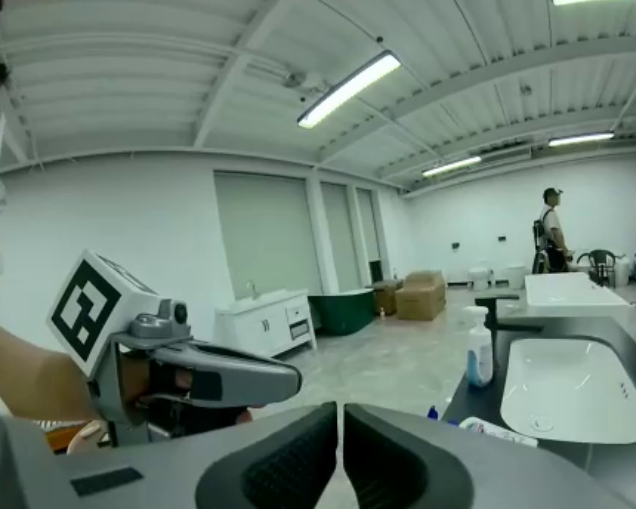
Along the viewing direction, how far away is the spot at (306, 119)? About 90in
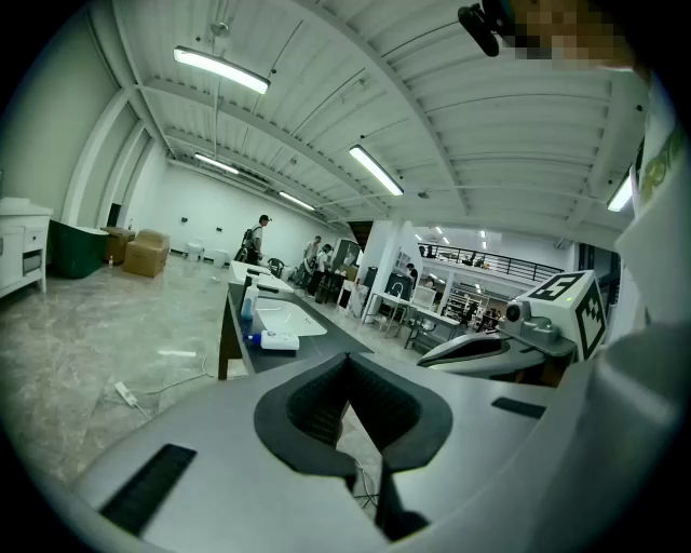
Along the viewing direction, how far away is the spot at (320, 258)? About 182in
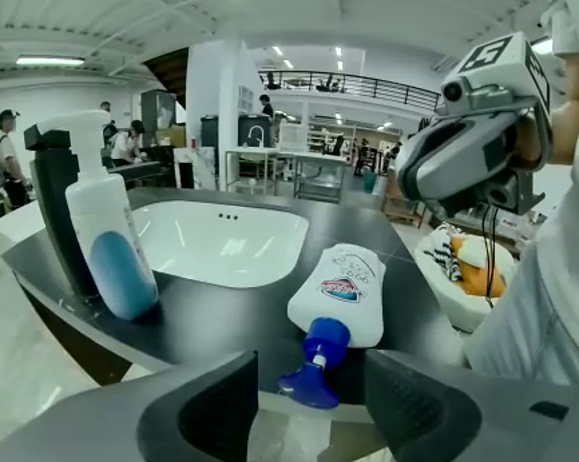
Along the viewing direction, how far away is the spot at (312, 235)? About 14in
